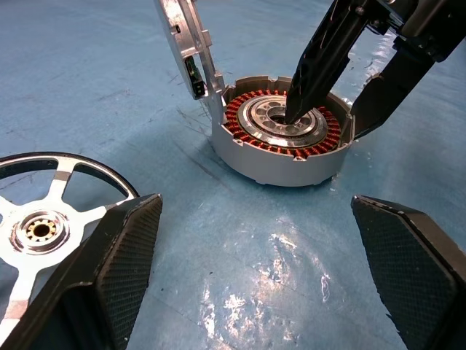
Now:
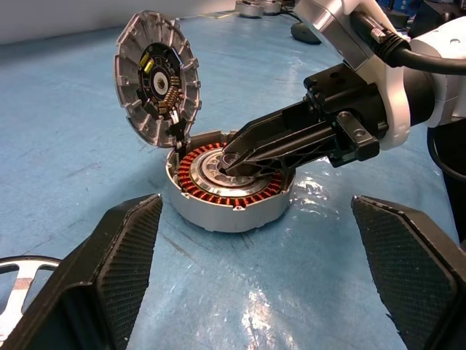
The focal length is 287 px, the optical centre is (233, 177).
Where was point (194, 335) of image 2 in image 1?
[220, 245]
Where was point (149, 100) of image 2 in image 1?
hidden
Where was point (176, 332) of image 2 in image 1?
[203, 242]
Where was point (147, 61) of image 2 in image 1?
out of view
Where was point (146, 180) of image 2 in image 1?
[175, 109]
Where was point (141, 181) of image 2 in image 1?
[170, 110]
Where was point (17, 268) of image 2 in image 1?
[55, 164]
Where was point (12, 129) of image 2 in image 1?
[41, 54]
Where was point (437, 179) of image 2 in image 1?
out of view
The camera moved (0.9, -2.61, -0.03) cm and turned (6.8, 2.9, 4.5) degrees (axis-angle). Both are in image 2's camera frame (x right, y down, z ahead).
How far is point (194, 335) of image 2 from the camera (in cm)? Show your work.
Same point in image 1: (220, 245)
Lens distortion: small
Corrected for the turn = (220, 245) rotated by (-6.8, -2.9, -4.5) degrees = (212, 284)
Shift in y = 284 - 335 = -51 px
Pixels from centre = 284 - 177 = 107 px
Depth = (focal length * move down - pixels from centre * move ahead) / shift = (287 * (-2.61) - 107 * (-0.03)) / (-51) = (-749.07 - (-3.21)) / (-51) = -745.86 / (-51) = 14.6 cm
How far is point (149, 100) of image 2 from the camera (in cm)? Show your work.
Same point in image 1: hidden, so can't triangulate
Depth by eye: about 19.5 cm
